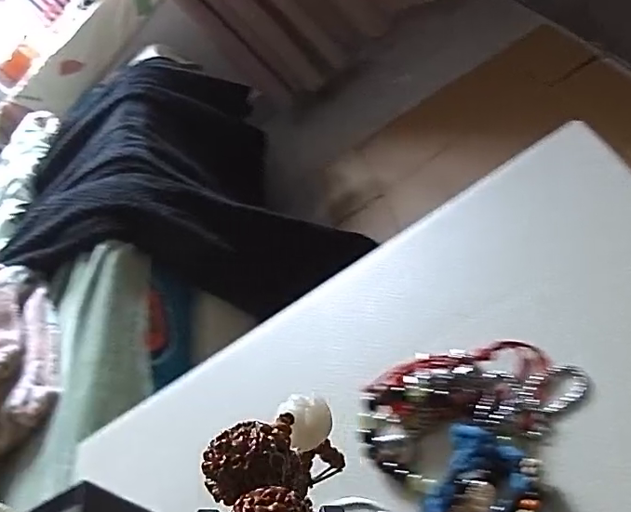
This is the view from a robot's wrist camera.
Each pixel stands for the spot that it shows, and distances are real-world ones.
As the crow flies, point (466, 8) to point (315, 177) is 665 millimetres.
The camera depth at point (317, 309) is 343 millimetres.
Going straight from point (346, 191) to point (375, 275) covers 952 millimetres.
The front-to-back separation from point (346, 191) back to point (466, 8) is 192 millimetres.
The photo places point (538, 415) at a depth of 211 millimetres.
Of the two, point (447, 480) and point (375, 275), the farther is point (375, 275).
